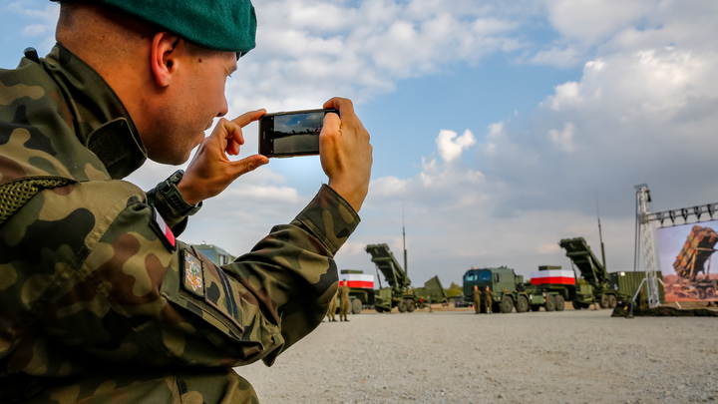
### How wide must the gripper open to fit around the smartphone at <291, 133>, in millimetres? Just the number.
60

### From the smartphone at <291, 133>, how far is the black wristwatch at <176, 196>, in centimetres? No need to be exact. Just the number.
18

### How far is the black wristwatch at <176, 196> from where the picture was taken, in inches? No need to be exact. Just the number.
37

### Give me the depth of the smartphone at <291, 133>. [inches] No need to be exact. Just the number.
36

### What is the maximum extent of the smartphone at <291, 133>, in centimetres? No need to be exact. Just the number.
11

